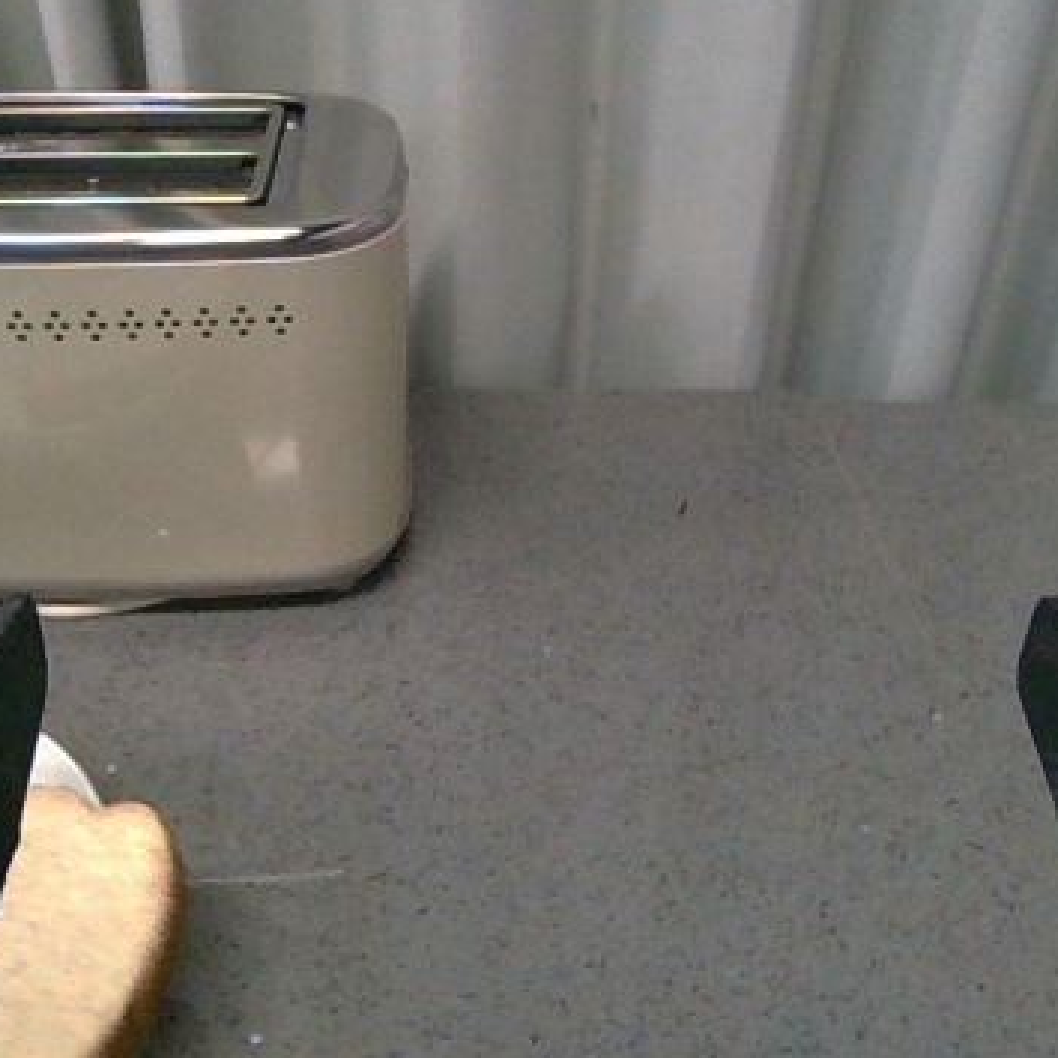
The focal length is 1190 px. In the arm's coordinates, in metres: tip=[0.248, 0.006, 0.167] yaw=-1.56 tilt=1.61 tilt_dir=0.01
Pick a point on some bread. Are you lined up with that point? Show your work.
Bread: at (67, 987)
Spot straight below the gripper: below the image
Error right in the image ~ -0.108 m
Error up in the image ~ 0.124 m
Image right, in the arm's axes = (cos(yaw), sin(yaw)) = (cos(-1.56), sin(-1.56)) = (0.011, -1.000)
Image up, in the arm's axes = (-sin(yaw), cos(yaw)) = (1.000, 0.011)
Move = error right * image right + error up * image up = -0.108 * (0.011, -1.000) + 0.124 * (1.000, 0.011) = (0.123, 0.109) m
New position = tip + move = (0.248, 0.006) + (0.123, 0.109) = (0.371, 0.115) m
Distance to move = sqrt(0.123**2 + 0.109**2) = 0.164 m
Lined up (within 0.02 m)? 0.164 >= 0.02, so no
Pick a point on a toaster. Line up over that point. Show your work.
Toaster: at (94, 330)
Spot straight below the gripper: below the image
Error right in the image ~ -0.128 m
Error up in the image ~ 0.307 m
Image right, in the arm's axes = (cos(yaw), sin(yaw)) = (cos(-1.56), sin(-1.56)) = (0.011, -1.000)
Image up, in the arm's axes = (-sin(yaw), cos(yaw)) = (1.000, 0.011)
Move = error right * image right + error up * image up = -0.128 * (0.011, -1.000) + 0.307 * (1.000, 0.011) = (0.306, 0.131) m
New position = tip + move = (0.248, 0.006) + (0.306, 0.131) = (0.554, 0.137) m
Distance to move = sqrt(0.306**2 + 0.131**2) = 0.333 m
Lined up before the move (within 0.02 m)? 0.333 >= 0.02, so no
